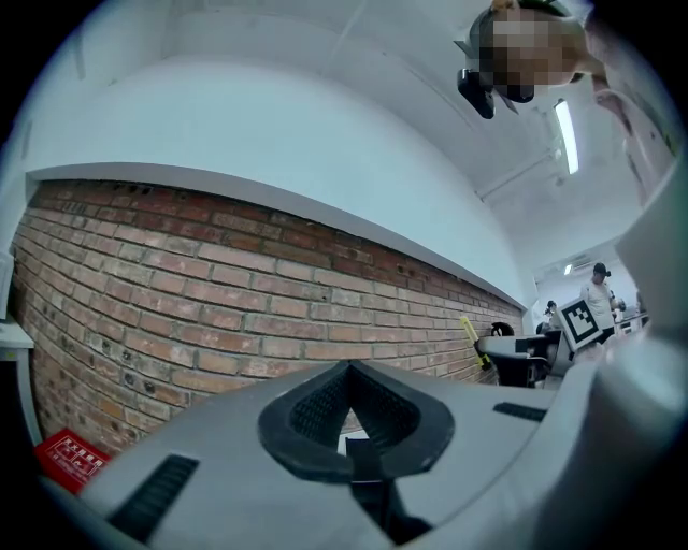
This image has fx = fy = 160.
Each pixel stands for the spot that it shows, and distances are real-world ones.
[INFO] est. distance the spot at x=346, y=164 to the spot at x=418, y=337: 76.9 centimetres
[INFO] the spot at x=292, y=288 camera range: 47.5 centimetres
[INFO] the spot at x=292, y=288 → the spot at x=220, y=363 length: 28.9 centimetres
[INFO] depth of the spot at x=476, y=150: 140.6 centimetres
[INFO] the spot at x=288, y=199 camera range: 42.9 centimetres
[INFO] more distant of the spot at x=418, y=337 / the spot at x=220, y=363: The spot at x=418, y=337
